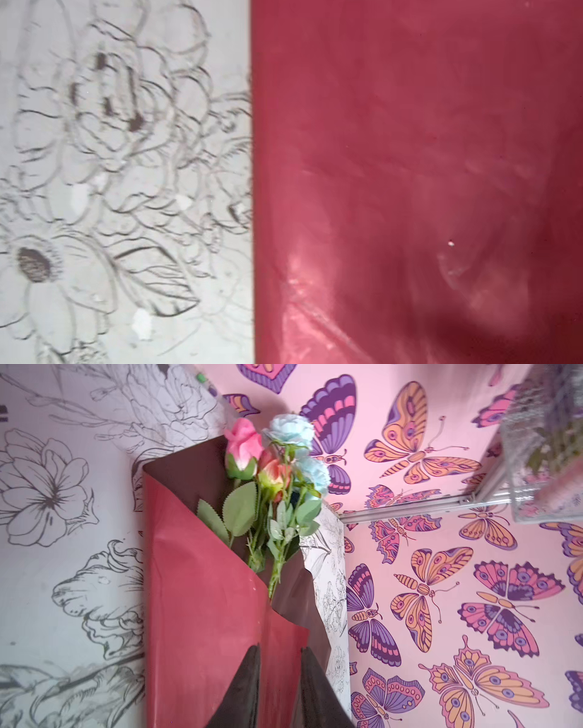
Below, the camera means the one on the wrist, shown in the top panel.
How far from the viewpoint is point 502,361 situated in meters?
0.127

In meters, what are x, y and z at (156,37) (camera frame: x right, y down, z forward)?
(-0.049, -0.049, 0.188)

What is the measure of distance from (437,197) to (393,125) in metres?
0.024

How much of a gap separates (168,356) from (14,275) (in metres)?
0.094

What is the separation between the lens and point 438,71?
13.5 cm

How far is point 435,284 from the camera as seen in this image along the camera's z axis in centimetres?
13.7

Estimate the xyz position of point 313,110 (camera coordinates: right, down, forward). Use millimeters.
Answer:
(8, -21, 156)

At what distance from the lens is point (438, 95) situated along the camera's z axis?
0.135m

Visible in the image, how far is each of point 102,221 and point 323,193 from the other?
0.331ft

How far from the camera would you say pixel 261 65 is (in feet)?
0.542

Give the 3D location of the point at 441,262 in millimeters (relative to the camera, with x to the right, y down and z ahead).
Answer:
(45, 22, 136)

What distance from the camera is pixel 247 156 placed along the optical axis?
169 mm

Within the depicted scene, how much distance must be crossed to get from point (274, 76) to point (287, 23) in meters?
0.016

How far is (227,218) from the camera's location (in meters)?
0.173

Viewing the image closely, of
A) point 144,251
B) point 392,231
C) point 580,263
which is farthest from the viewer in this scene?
point 144,251

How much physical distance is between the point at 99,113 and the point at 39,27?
4.8cm

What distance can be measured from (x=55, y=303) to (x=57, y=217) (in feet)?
0.118

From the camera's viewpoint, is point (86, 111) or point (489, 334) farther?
point (86, 111)

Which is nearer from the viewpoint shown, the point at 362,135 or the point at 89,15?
the point at 362,135

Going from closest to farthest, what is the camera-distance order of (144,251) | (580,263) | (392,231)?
(580,263) → (392,231) → (144,251)

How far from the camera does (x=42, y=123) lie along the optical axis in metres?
0.219

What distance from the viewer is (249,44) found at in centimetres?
16.8
